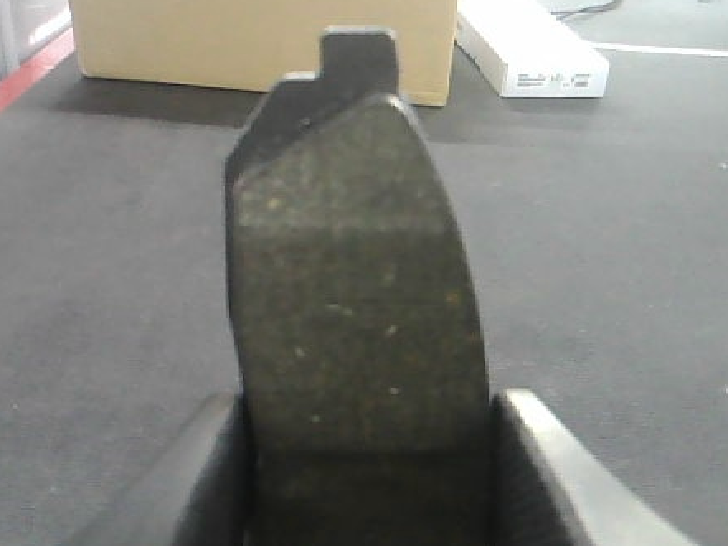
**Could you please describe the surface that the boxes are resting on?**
The boxes are resting on a flat, dark grey surface.

**Would you say the surface at x=43, y=248 is behind the white box at x=532, y=48, depth-wise, from the camera's view? Answer yes or no.**
No.

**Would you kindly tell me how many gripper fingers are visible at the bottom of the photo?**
There are two gripper fingers visible.

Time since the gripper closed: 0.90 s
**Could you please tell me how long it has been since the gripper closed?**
0.90 s

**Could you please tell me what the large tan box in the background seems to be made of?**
Cardboard

